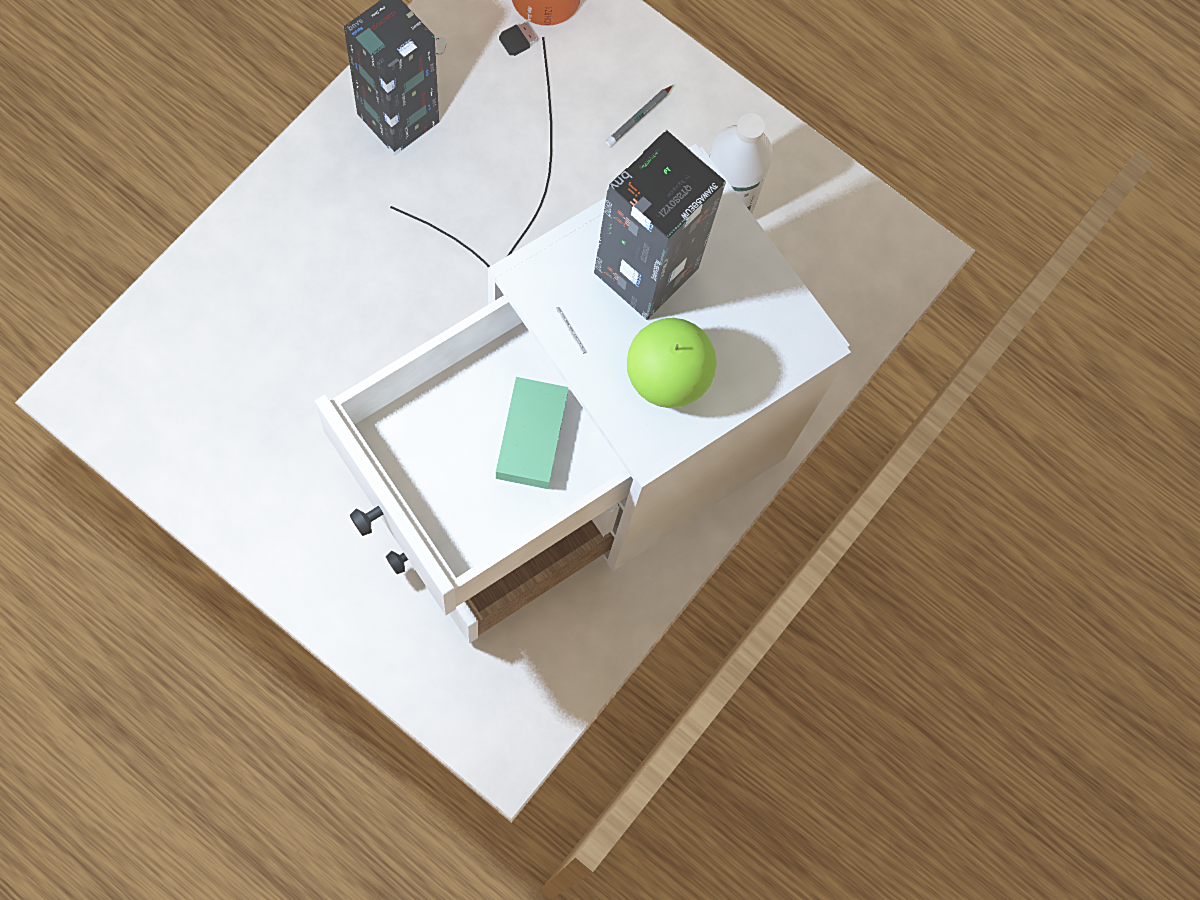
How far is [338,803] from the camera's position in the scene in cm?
247.7

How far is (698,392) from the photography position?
1539 millimetres

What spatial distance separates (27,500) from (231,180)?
0.607 m

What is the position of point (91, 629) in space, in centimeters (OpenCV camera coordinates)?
(-76.0, 26.8, 252.4)

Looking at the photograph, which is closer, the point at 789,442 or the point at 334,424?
the point at 334,424

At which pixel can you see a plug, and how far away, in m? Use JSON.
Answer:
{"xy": [517, 39], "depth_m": 2.086}

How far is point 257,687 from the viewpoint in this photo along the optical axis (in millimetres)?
2516

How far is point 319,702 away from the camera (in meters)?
2.516

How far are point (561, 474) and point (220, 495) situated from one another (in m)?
0.454

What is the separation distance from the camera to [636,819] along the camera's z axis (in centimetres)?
249.8

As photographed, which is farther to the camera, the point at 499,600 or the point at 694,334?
the point at 499,600

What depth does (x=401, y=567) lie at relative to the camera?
5.990 ft

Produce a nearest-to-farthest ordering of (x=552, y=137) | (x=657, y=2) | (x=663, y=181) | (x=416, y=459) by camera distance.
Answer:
(x=663, y=181) → (x=416, y=459) → (x=552, y=137) → (x=657, y=2)

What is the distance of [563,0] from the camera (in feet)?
6.730

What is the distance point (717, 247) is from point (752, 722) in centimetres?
110.4

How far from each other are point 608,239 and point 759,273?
0.597ft

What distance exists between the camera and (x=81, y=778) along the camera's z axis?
8.080ft

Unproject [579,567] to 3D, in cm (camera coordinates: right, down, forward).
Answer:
(-2.3, 13.1, 188.8)

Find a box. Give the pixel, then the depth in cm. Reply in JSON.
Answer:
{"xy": [393, 73], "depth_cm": 186.3}
